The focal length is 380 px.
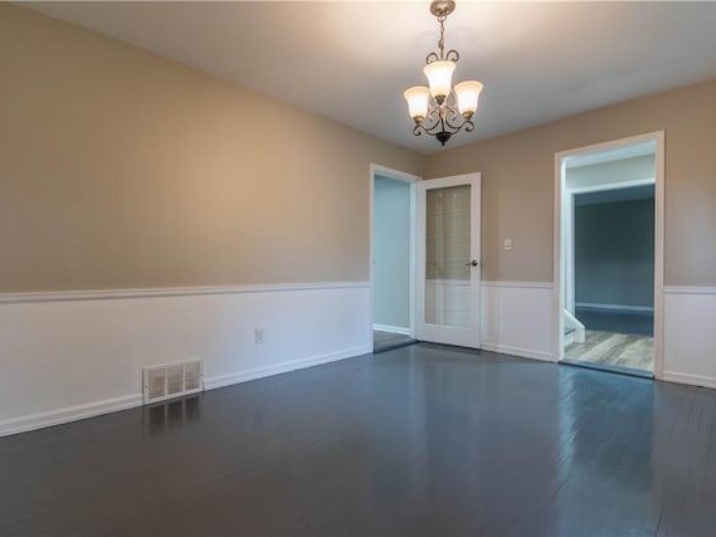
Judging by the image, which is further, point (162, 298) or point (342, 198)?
point (342, 198)

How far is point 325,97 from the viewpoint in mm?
3466

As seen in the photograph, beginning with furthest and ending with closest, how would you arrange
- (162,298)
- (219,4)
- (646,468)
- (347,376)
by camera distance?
(347,376), (162,298), (219,4), (646,468)

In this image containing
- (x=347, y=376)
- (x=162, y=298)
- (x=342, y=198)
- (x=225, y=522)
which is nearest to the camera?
(x=225, y=522)

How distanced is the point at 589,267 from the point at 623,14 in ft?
28.3

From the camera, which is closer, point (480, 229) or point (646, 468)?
point (646, 468)

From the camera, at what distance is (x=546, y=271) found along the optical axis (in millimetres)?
3978

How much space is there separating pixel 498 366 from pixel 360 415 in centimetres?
184

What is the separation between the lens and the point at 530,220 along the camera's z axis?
411cm

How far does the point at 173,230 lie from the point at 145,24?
1340mm

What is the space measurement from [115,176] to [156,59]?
0.93m

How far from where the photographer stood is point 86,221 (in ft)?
8.41

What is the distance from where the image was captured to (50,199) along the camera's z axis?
2.43 m

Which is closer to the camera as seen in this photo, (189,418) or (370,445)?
(370,445)

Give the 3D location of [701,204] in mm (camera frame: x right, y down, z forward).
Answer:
(2849, -533, 3040)

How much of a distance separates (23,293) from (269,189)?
1859mm

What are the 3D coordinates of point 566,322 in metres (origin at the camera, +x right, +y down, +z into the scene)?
(2.78, 0.72, 4.96)

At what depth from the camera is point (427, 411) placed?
2594mm

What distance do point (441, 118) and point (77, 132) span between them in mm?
2311

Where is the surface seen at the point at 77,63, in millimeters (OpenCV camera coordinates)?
(-1784, -1309, 2524)

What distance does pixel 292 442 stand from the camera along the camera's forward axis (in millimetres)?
2188

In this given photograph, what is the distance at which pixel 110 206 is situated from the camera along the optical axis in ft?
8.69

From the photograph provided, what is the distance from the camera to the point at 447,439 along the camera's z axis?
2.18 metres
